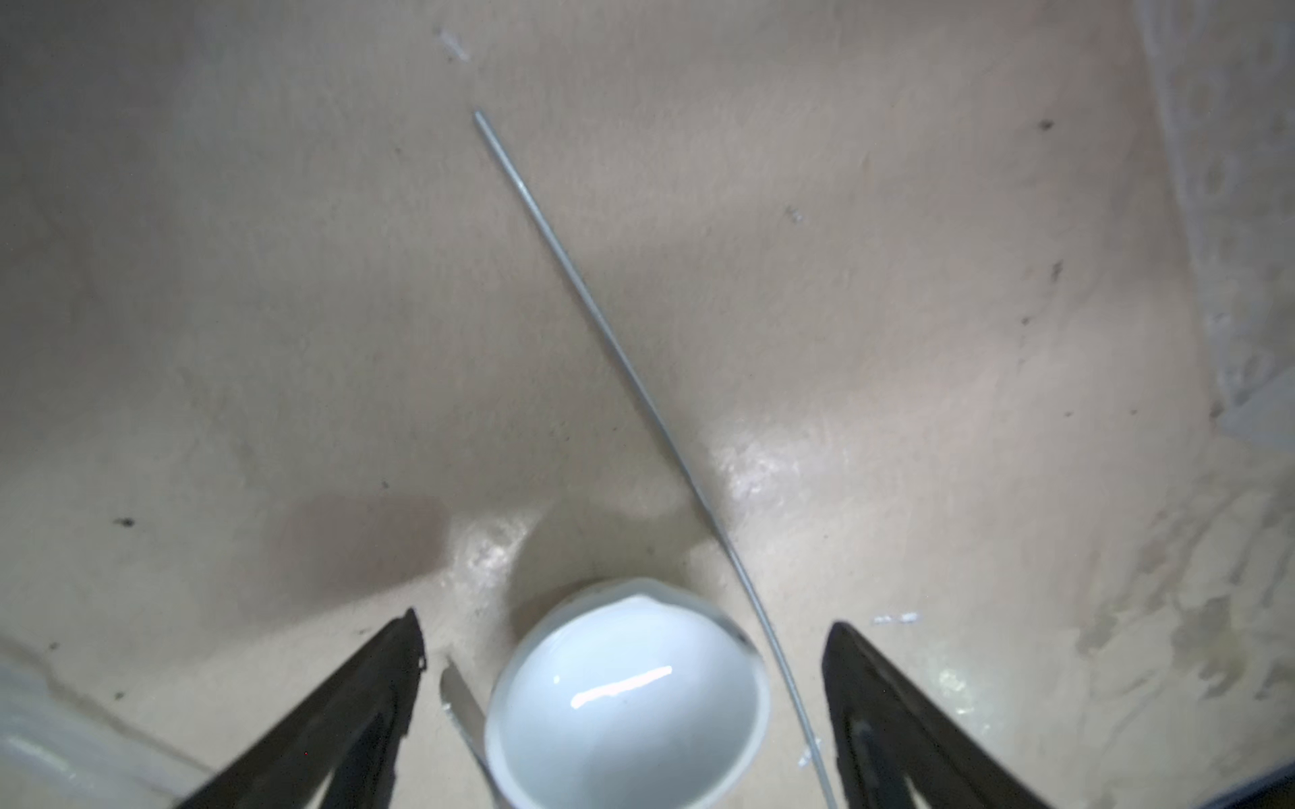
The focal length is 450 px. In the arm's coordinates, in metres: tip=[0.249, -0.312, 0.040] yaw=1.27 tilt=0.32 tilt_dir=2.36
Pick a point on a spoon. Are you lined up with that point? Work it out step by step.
Spoon: at (635, 378)
Going straight down, the gripper lands at: (610, 615)
Gap right in the picture ≈ 0.007 m
Gap up in the picture ≈ 0.050 m
Picture right, in the arm's axes = (cos(yaw), sin(yaw)) = (cos(1.27), sin(1.27)) = (0.296, 0.955)
Picture up, in the arm's axes = (-sin(yaw), cos(yaw)) = (-0.955, 0.296)
Move = gap right × picture right + gap up × picture up = 0.007 × (0.296, 0.955) + 0.050 × (-0.955, 0.296) = (-0.046, 0.021) m
Target = tip + move = (0.249, -0.312) + (-0.046, 0.021) = (0.203, -0.291) m
Distance to move = √((-0.046)² + 0.021²) = 0.051 m
Lined up (within 0.02 m)? 0.051 ≥ 0.02, so no
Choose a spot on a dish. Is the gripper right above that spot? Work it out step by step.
Dish: at (624, 700)
Going straight down, the gripper lands at: (610, 615)
Gap right in the picture ≈ 0.003 m
Gap up in the picture ≈ -0.023 m
Picture right, in the arm's axes = (cos(yaw), sin(yaw)) = (cos(1.27), sin(1.27)) = (0.296, 0.955)
Picture up, in the arm's axes = (-sin(yaw), cos(yaw)) = (-0.955, 0.296)
Move = gap right × picture right + gap up × picture up = 0.003 × (0.296, 0.955) + (-0.023) × (-0.955, 0.296) = (0.023, -0.004) m
Target = tip + move = (0.249, -0.312) + (0.023, -0.004) = (0.272, -0.316) m
Distance to move = √(0.023² + (-0.004)²) = 0.023 m
Lined up (within 0.02 m)? 0.023 ≥ 0.02, so no
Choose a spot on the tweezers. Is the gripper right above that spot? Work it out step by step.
Tweezers: at (459, 700)
Going straight down, the gripper lands at: (610, 615)
Gap right in the picture ≈ -0.039 m
Gap up in the picture ≈ -0.032 m
Picture right, in the arm's axes = (cos(yaw), sin(yaw)) = (cos(1.27), sin(1.27)) = (0.296, 0.955)
Picture up, in the arm's axes = (-sin(yaw), cos(yaw)) = (-0.955, 0.296)
Move = gap right × picture right + gap up × picture up = -0.039 × (0.296, 0.955) + (-0.032) × (-0.955, 0.296) = (0.019, -0.047) m
Target = tip + move = (0.249, -0.312) + (0.019, -0.047) = (0.268, -0.359) m
Distance to move = √(0.019² + (-0.047)²) = 0.051 m
Lined up (within 0.02 m)? 0.051 ≥ 0.02, so no
